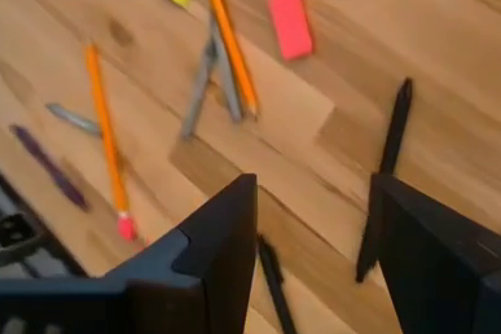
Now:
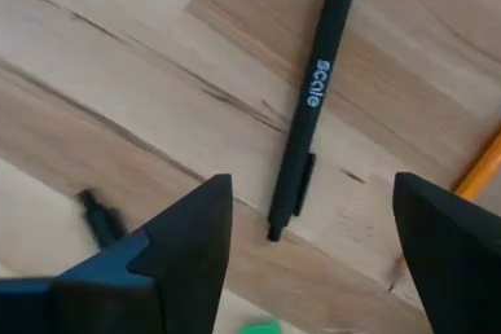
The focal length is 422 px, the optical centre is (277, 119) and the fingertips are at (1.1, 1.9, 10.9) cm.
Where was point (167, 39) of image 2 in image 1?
[304, 156]
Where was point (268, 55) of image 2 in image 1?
[357, 167]
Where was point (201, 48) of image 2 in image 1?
[321, 161]
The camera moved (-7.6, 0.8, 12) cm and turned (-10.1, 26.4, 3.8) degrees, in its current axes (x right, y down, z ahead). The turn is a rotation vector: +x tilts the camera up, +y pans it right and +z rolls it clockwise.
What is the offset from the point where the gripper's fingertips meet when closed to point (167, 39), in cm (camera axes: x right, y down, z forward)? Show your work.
Same point in image 1: (304, 156)
Lens distortion: small
Without the rotation = (304, 156) rotated by (10.1, -26.4, -3.8) degrees = (100, 85)
Parallax in x = 100 - 167 = -67 px
Pixels from centre = 100 - 277 = -177 px
Depth = (focal length · move right - pixels from centre · move ahead) / parallax = (422 · (-7.6) - (-177) · 12) / (-67) = (-3207.2 - (-2124)) / (-67) = -1083.2 / (-67) = 16.2 cm
Right of the camera = (x - centre x) · depth / focal length = (167 - 277) · 16.2 / 422 = -4.2 cm
Down from the camera = (y - centre y) · depth / focal length = (39 - 119) · 16.2 / 422 = -3.1 cm
Offset = (right, down, depth) - fingertips = (-4.2, -3.1, 16.2) - (1.1, 1.9, 10.9) = (-5.3, -5.0, 5.3) cm
Would the fingertips close on that exact spot? no
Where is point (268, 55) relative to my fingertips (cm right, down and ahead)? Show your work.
Same point in image 1: (357, 167)
Lens distortion: small
Without the rotation = (357, 167) rotated by (10.1, -26.4, -3.8) degrees = (159, 92)
Parallax in x = 159 - 268 = -109 px
Pixels from centre = 159 - 277 = -118 px
Depth = (focal length · move right - pixels from centre · move ahead) / parallax = (422 · (-7.6) - (-118) · 12) / (-109) = (-3207.2 - (-1416)) / (-109) = -1791.2 / (-109) = 16.4 cm
Right of the camera = (x - centre x) · depth / focal length = (268 - 277) · 16.4 / 422 = -0.3 cm
Down from the camera = (y - centre y) · depth / focal length = (55 - 119) · 16.4 / 422 = -2.5 cm
Offset = (right, down, depth) - fingertips = (-0.3, -2.5, 16.4) - (1.1, 1.9, 10.9) = (-1.4, -4.4, 5.5) cm
Would the fingertips close on that exact spot? no
